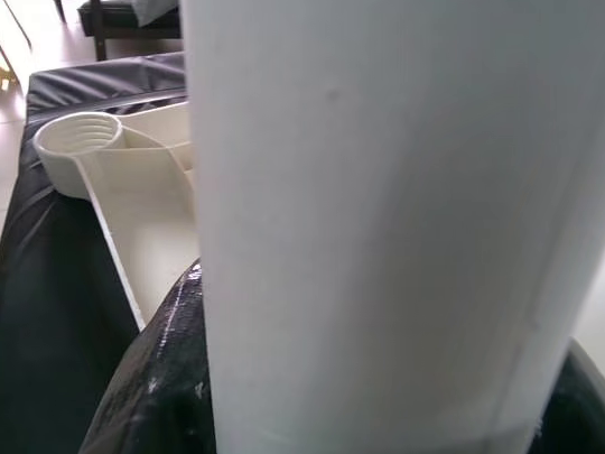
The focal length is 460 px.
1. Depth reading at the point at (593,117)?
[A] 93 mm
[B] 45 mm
B
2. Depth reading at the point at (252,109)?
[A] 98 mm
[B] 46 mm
B
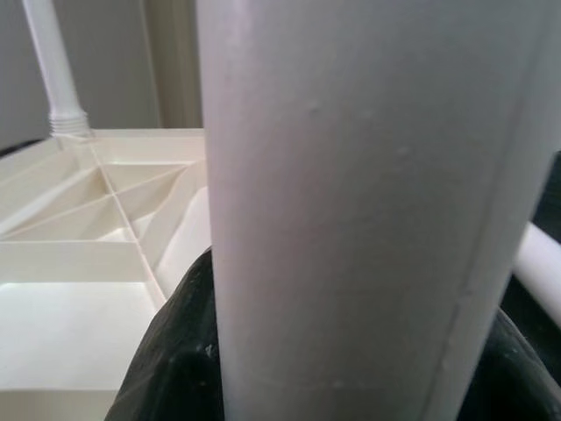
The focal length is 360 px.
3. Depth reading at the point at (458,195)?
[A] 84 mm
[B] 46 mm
B
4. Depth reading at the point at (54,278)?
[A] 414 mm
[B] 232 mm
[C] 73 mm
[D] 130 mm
B
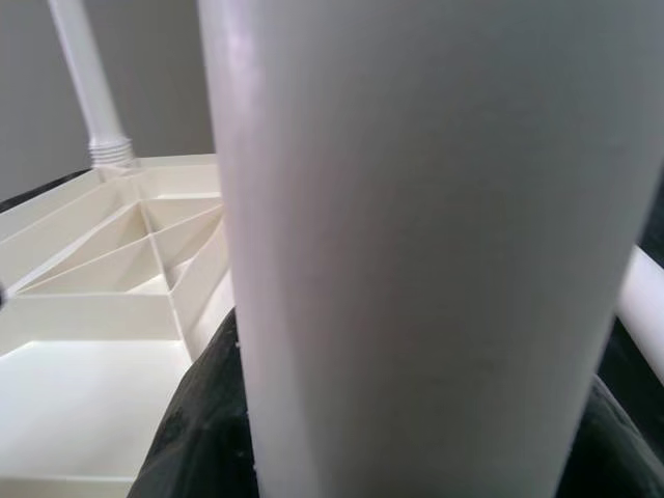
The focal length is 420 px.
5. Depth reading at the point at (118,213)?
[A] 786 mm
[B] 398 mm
B
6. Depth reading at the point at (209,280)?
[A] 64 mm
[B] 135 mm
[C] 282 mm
C
